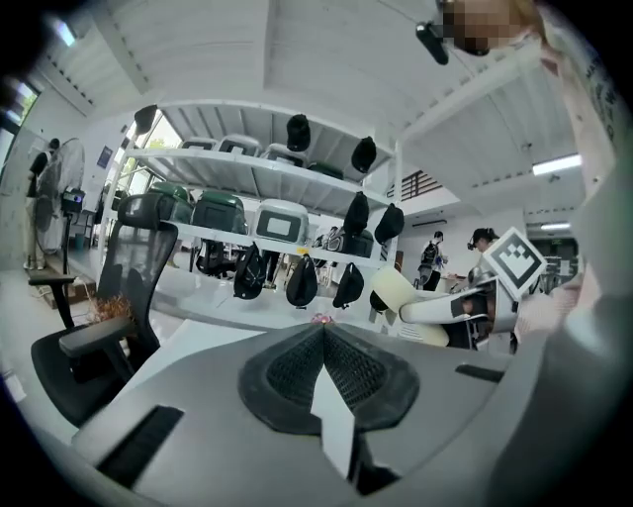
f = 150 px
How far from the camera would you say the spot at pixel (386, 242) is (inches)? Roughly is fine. Somewhere near 37 inches.
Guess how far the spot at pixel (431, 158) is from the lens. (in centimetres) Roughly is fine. It's roughly 180 centimetres from the lens.
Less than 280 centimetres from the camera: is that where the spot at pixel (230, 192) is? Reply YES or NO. YES
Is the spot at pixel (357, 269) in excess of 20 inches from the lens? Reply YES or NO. YES
